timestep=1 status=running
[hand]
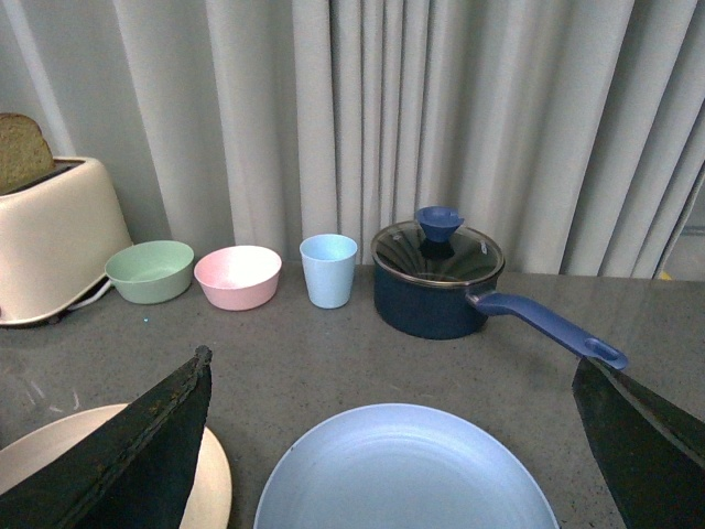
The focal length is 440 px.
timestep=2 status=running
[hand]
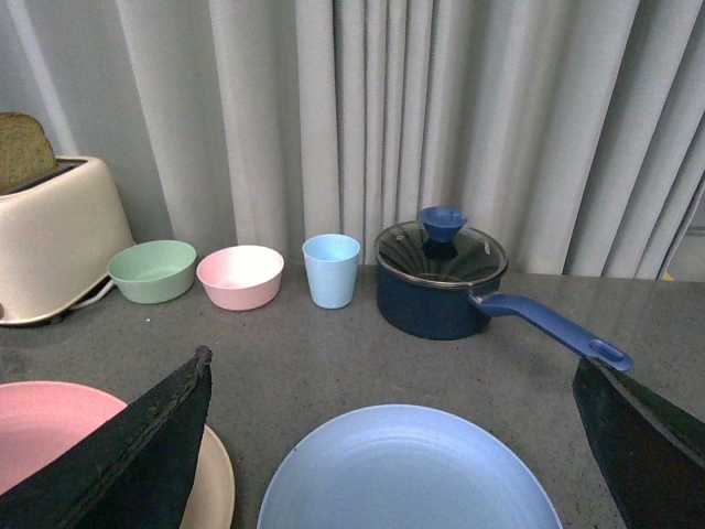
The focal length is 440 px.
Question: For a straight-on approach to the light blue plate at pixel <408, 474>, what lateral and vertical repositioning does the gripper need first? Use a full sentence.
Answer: For a straight-on approach to the light blue plate at pixel <408, 474>, shift the end effector 39 millimeters right and 272 millimeters down.

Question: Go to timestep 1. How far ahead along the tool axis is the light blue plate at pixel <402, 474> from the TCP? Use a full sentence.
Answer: The remaining forward travel before the fingers are even with the light blue plate at pixel <402, 474> is 163 millimeters.

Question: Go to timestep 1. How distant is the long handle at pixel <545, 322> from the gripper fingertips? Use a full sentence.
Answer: The distance separating the long handle at pixel <545, 322> from the fingertips is 371 millimeters.

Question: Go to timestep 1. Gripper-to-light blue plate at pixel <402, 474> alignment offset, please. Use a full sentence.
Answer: Aiming the tool tip at the light blue plate at pixel <402, 474> without moving forward requires 35 millimeters right and 273 millimeters down.

